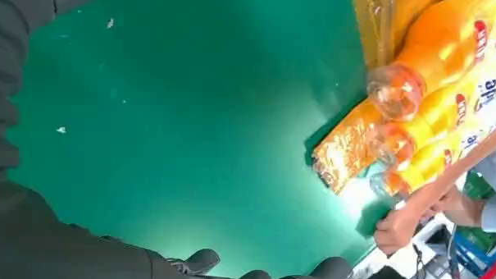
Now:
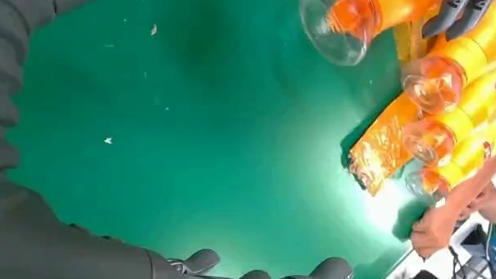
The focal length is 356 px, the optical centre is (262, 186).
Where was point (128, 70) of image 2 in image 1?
[83, 61]
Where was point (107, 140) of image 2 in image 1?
[61, 130]
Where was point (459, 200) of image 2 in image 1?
[421, 202]
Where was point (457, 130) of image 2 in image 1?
[416, 137]
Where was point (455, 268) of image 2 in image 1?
[418, 266]
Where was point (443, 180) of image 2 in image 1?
[405, 183]
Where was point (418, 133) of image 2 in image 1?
[381, 137]
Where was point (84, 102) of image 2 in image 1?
[36, 91]
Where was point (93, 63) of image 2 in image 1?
[46, 53]
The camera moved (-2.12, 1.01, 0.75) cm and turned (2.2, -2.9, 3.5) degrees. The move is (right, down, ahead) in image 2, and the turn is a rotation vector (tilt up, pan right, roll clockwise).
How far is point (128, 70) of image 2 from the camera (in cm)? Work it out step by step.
Match in image 1: (83, 61)
Lens distortion: small
Without the rotation = (83, 61) rotated by (-2.2, 2.9, -3.5) degrees = (100, 89)
Shift in x = 100 - 128 = -28 px
Pixels from centre = 100 - 262 = -162 px
Depth = (focal length * move right - pixels from centre * move ahead) / shift = (356 * (-2.12) - (-162) * 0.75) / (-28) = (-754.72 - (-121.5)) / (-28) = -633.22 / (-28) = 22.6 cm
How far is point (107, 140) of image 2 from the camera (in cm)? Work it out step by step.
Match in image 1: (61, 130)
Lens distortion: small
Without the rotation = (61, 130) rotated by (-2.2, 2.9, -3.5) degrees = (82, 157)
Shift in x = 82 - 107 = -25 px
Pixels from centre = 82 - 262 = -180 px
Depth = (focal length * move right - pixels from centre * move ahead) / shift = (356 * (-2.12) - (-180) * 0.75) / (-25) = (-754.72 - (-135)) / (-25) = -619.72 / (-25) = 24.8 cm
